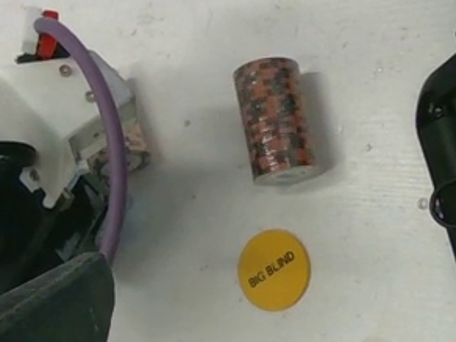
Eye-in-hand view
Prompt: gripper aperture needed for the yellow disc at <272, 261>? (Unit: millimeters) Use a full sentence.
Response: The estimated width of the yellow disc at <272, 261> is 47 mm.

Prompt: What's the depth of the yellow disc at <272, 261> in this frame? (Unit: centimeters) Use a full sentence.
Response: The distance between the lens and the yellow disc at <272, 261> is 40.4 cm.

